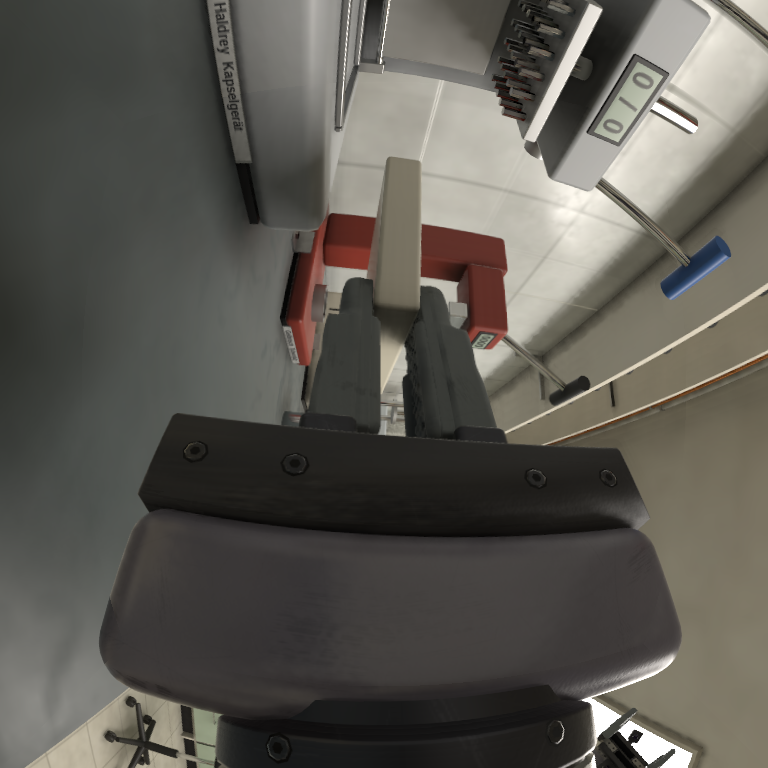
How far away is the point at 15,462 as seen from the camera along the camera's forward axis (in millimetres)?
58

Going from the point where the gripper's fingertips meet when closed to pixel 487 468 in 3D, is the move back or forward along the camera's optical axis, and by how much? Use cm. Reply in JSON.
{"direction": "back", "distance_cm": 8.4}

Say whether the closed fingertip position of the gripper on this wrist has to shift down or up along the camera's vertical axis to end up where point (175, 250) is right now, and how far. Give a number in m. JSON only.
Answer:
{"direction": "up", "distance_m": 0.025}

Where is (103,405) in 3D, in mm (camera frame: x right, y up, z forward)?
(-87, -7, 97)

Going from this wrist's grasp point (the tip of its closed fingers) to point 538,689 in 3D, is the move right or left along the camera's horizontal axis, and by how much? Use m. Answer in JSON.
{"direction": "right", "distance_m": 0.018}

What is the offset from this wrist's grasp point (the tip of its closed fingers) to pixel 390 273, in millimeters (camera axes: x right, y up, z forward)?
(0, 10, -20)

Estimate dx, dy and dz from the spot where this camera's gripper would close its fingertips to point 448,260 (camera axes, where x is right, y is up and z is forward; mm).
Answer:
(80, 129, 318)

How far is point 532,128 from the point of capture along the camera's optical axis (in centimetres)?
18.7

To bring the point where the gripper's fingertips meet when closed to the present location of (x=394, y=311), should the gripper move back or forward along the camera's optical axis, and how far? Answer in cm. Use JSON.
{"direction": "back", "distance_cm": 2.2}

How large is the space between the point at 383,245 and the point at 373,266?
24 millimetres

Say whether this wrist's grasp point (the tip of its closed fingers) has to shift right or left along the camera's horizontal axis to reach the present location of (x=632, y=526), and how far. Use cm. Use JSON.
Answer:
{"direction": "right", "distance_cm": 4.7}

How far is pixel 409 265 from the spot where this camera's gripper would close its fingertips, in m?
0.02

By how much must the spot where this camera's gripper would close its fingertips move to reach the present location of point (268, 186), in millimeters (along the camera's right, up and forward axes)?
(-67, 82, 38)

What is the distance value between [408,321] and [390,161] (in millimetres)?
76

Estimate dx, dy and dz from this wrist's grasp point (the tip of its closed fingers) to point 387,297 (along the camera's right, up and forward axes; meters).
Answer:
(-0.001, 0.001, -0.023)

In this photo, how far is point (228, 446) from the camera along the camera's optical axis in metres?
0.06

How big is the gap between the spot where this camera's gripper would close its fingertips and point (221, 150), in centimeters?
11.9

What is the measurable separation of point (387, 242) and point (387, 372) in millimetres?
72

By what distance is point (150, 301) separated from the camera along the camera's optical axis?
0.12 metres

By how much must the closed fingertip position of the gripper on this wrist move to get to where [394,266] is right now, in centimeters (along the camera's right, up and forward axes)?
(0.1, 1.3, -1.9)
